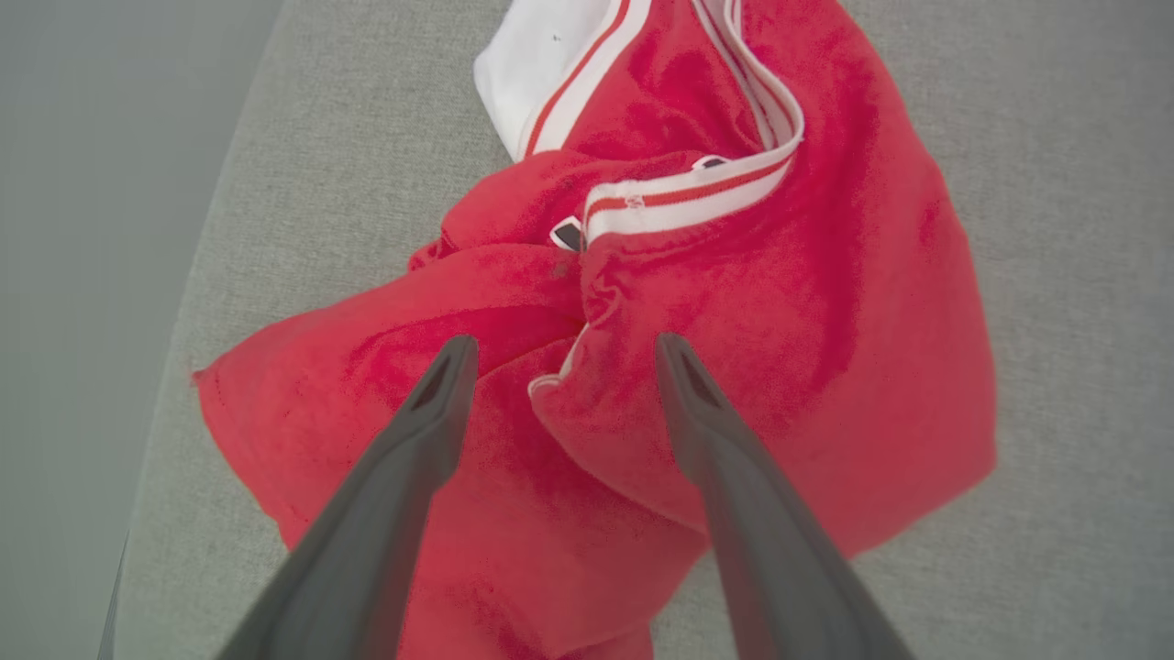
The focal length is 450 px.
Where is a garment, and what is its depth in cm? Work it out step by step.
Position in the image: (772, 241)
Endpoints: (252, 492), (929, 157)
Size in pixels = √((929 − 252)² + (492 − 157)²) = 755 px
Physical size ≈ 26.5 cm
Distance from the camera = focal length × physical size / size in pixels = 450 × 26.5 / 755 = 15.8 cm
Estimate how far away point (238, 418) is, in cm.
15.9
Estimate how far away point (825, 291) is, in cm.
13.9
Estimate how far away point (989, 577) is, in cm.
15.0
